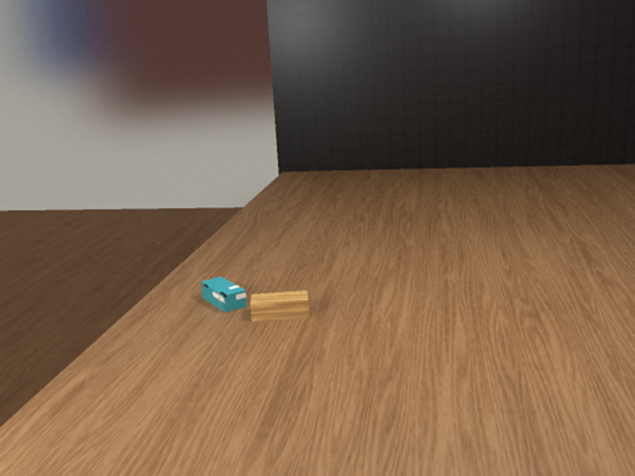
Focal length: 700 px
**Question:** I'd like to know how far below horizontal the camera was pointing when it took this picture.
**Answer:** roughly 16 degrees

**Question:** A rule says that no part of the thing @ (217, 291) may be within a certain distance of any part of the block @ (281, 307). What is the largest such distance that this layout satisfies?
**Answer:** roughly 18 millimetres

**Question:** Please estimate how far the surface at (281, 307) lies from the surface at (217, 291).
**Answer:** roughly 105 millimetres

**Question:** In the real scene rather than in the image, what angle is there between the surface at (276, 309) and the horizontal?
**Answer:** roughly 90 degrees

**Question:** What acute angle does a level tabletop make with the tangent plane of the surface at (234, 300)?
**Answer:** roughly 90 degrees

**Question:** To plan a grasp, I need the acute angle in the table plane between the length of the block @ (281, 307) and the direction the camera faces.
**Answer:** roughly 87 degrees

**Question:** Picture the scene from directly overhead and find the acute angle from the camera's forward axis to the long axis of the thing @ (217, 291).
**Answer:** roughly 33 degrees

